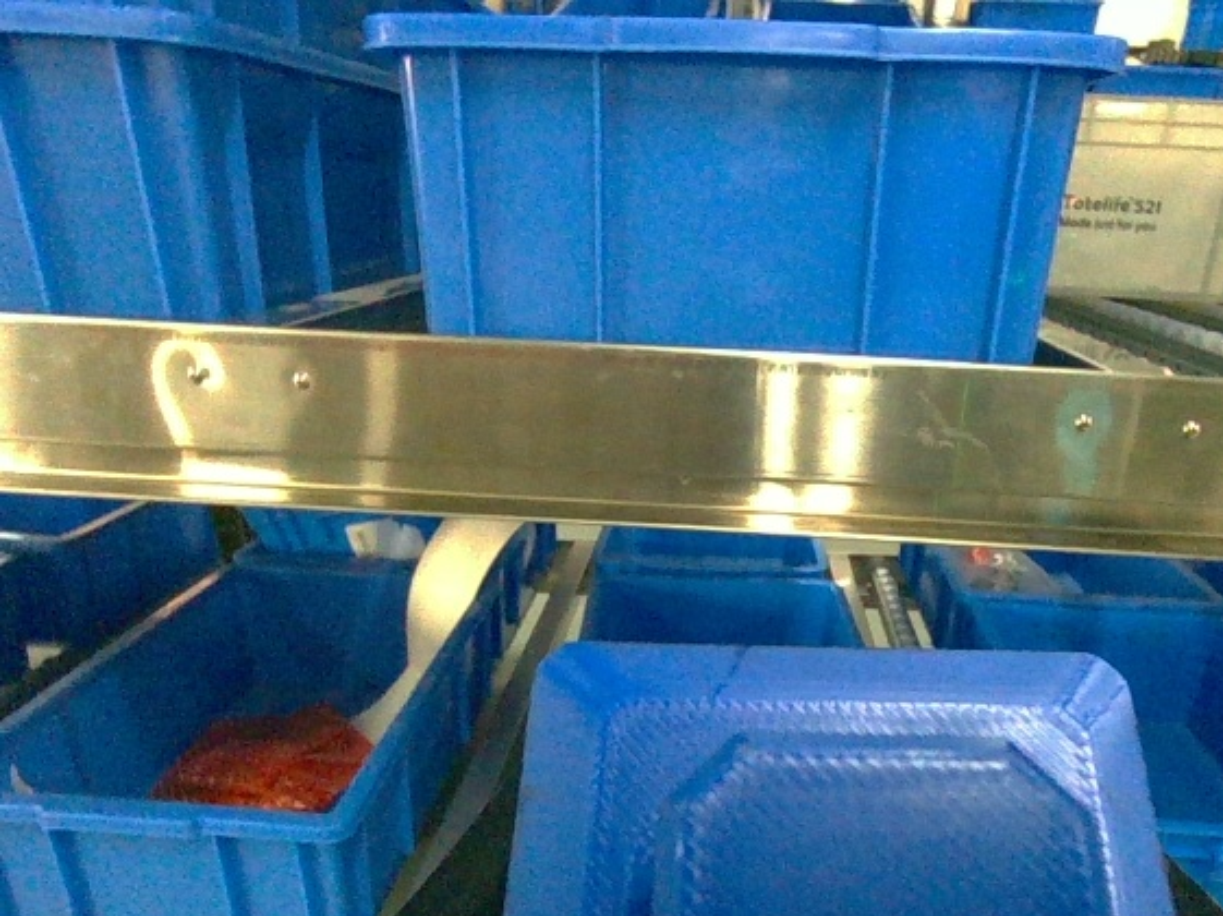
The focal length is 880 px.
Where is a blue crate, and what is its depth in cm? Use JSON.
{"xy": [666, 230], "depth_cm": 43.7}
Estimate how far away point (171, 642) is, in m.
0.977
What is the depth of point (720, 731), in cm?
6.5
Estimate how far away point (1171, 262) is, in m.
1.094
